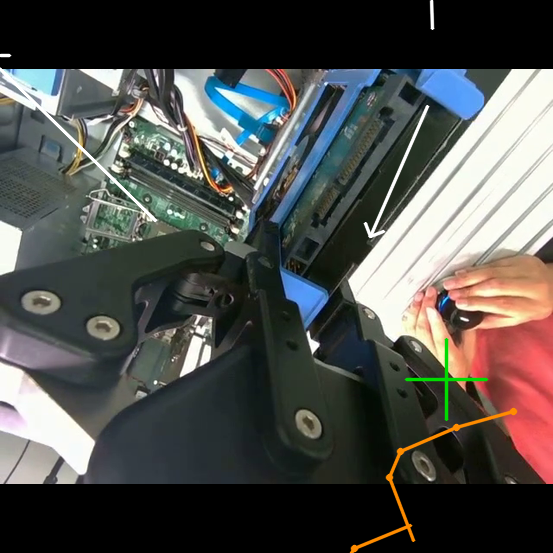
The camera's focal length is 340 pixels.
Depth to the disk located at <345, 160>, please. 11.2 cm
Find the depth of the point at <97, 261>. 7.8 cm
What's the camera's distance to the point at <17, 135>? 39.1 cm
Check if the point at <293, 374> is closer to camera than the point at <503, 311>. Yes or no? yes
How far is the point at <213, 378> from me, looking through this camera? 7.1 cm
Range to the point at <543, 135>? 39.5 cm
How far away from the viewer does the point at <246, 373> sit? 7.6 cm
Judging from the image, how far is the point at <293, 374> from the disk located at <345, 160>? 7.4 cm
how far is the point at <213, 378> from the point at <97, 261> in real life 3.8 cm
